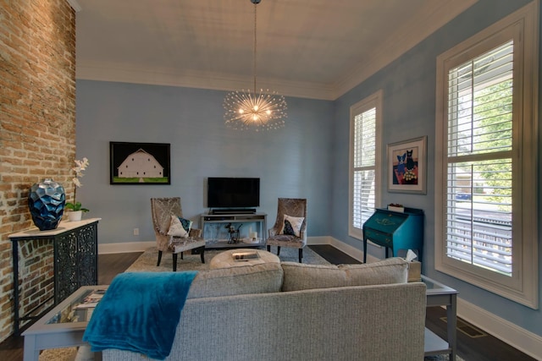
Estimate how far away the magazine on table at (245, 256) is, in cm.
284.2
